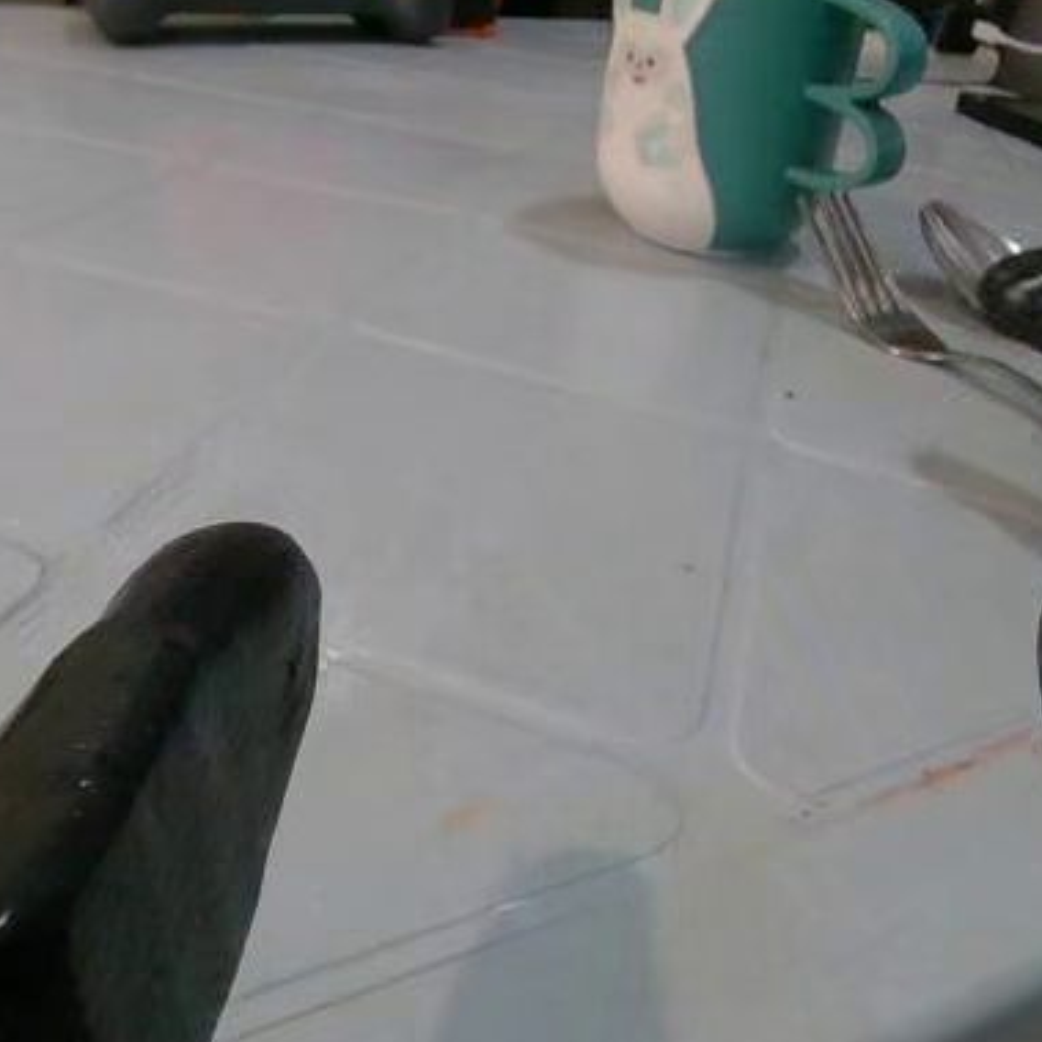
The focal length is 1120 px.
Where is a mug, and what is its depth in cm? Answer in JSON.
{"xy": [735, 92], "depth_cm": 32.5}
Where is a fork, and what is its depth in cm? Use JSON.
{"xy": [870, 292], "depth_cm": 32.6}
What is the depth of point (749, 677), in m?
0.182
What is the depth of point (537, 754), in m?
0.161
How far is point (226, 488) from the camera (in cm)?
21.4
